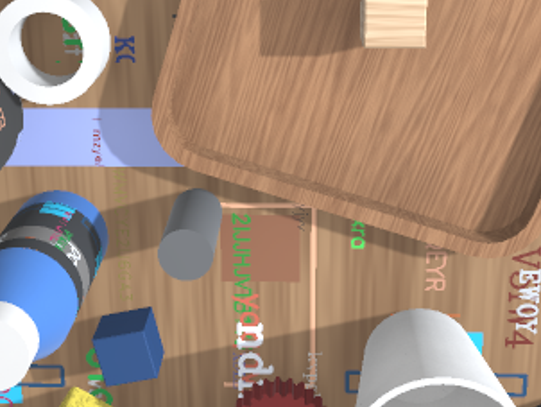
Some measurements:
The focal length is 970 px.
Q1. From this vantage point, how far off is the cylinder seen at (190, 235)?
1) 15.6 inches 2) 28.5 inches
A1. 1) 15.6 inches

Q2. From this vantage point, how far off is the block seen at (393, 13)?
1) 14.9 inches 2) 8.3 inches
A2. 1) 14.9 inches

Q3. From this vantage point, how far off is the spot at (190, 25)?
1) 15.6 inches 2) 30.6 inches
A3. 1) 15.6 inches

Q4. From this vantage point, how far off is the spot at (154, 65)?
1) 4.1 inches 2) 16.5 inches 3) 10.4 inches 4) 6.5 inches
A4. 2) 16.5 inches

